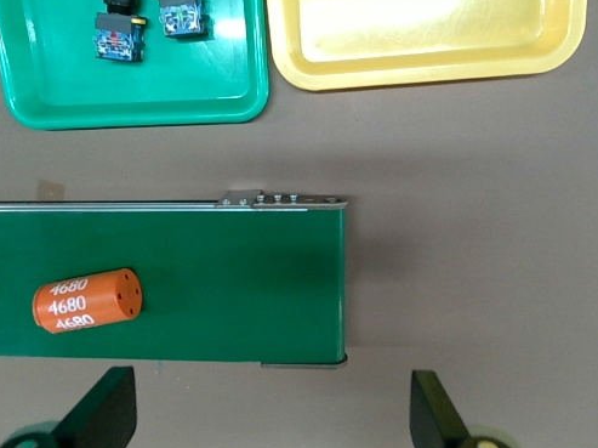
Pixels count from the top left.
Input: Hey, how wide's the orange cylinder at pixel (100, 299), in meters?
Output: 0.044 m
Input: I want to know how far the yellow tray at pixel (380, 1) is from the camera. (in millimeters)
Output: 419 mm
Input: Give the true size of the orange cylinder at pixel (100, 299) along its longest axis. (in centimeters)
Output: 9.4 cm
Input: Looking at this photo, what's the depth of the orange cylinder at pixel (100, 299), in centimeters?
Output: 40.1 cm
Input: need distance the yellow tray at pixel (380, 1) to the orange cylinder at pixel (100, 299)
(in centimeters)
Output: 35.9 cm
